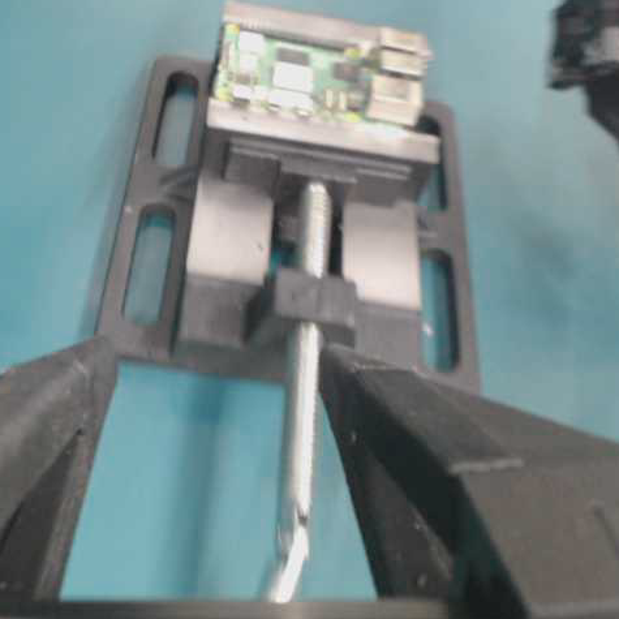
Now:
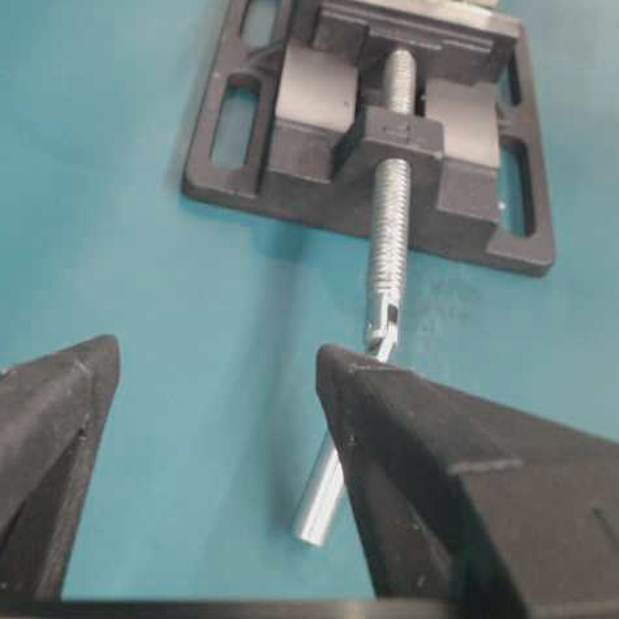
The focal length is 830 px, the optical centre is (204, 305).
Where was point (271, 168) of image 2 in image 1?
[183, 335]
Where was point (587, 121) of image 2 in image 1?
[515, 220]
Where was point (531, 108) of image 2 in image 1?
[458, 215]
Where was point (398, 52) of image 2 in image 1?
[312, 188]
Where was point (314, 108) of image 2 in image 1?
[227, 255]
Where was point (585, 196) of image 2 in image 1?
[513, 310]
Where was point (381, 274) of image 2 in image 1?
[293, 469]
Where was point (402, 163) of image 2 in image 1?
[314, 331]
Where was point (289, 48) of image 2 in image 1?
[201, 181]
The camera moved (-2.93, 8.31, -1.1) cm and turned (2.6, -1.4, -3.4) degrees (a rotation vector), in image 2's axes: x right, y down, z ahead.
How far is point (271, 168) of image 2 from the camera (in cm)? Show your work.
Same point in image 1: (183, 335)
Lens distortion: small
With the camera's turn undone = (183, 335) rotated by (-2.6, 1.4, 3.4) degrees = (200, 372)
Shift in y = 372 - 168 = 204 px
Pixels from centre = 372 - 305 = 67 px
Depth = (focal length * move down - pixels from centre * move ahead) / shift = (830 * 8.31 - 67 * (-1.1)) / 204 = (6897.3 - (-73.7)) / 204 = 6971 / 204 = 34.2 cm
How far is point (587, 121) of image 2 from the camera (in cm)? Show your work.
Same point in image 1: (515, 220)
Lens distortion: small
With the camera's turn undone = (515, 220) rotated by (-2.6, 1.4, 3.4) degrees = (541, 277)
Shift in y = 277 - 121 = 156 px
Pixels from centre = 277 - 305 = -28 px
Depth = (focal length * move down - pixels from centre * move ahead) / shift = (830 * 8.31 - (-28) * (-1.1)) / 156 = (6897.3 - 30.8) / 156 = 6866.5 / 156 = 44.0 cm
